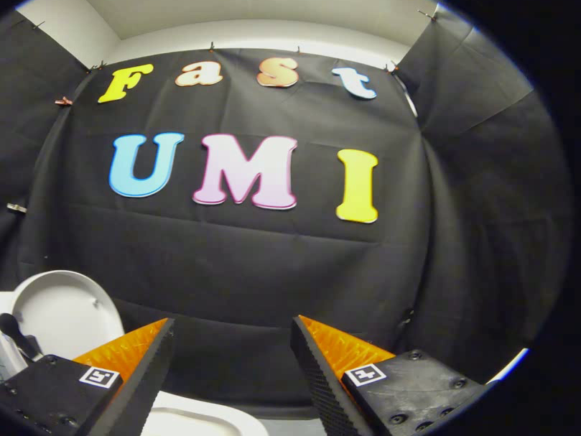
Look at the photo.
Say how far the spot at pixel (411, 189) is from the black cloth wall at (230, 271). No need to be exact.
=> 81 cm.
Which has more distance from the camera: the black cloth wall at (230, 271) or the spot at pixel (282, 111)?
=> The spot at pixel (282, 111).
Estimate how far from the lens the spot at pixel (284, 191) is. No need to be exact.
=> 82 cm.
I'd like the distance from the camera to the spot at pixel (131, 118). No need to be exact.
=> 83 cm.
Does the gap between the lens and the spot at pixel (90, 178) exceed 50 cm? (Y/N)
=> Y.
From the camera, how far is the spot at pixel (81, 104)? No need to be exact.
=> 83 cm.
